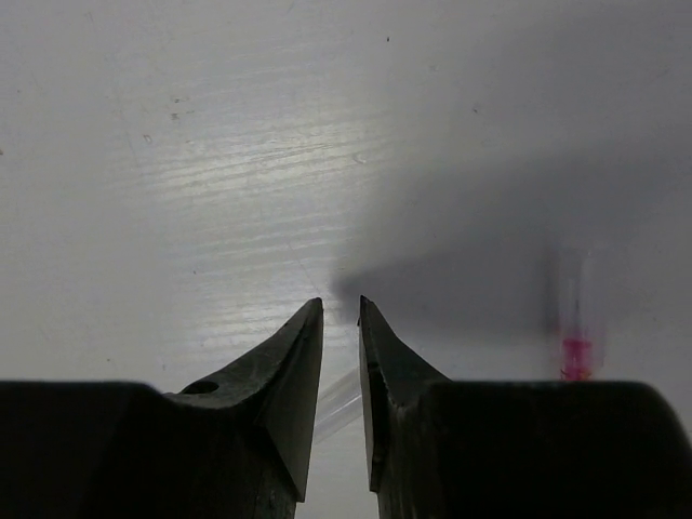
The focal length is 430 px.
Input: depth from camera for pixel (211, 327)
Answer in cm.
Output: The depth is 17.2cm.
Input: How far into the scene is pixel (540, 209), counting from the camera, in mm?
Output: Around 137mm.
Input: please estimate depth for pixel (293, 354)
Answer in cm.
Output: I'd say 9.6cm.
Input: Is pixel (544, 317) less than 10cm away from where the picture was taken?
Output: no
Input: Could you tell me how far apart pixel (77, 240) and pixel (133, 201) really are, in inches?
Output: They're about 1.3in apart.
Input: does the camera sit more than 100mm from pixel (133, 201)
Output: yes
